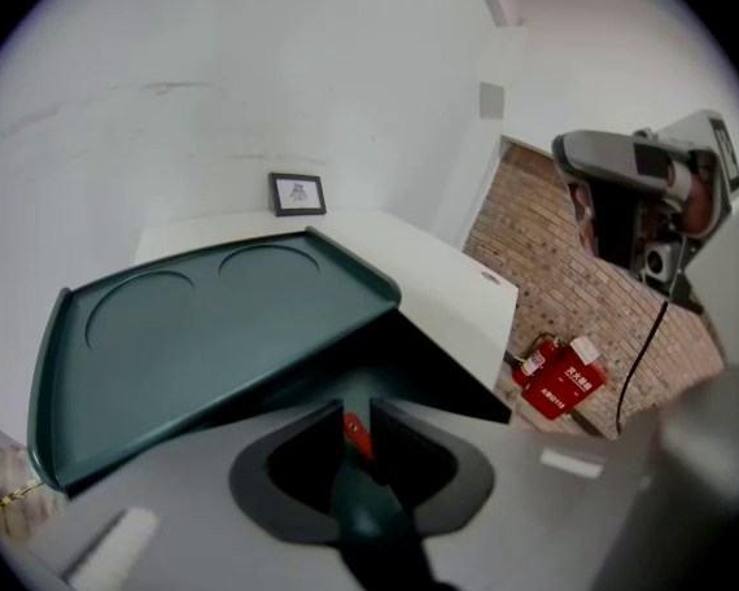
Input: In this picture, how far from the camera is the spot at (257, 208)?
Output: Maybe 0.432 m.
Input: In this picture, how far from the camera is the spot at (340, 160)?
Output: Maybe 0.519 m.
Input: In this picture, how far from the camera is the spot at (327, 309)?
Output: Maybe 0.132 m.
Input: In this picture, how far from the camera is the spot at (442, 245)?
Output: Maybe 0.628 m.
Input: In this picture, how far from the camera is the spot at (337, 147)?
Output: Maybe 0.486 m.
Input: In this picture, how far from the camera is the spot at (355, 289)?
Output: Maybe 0.159 m.
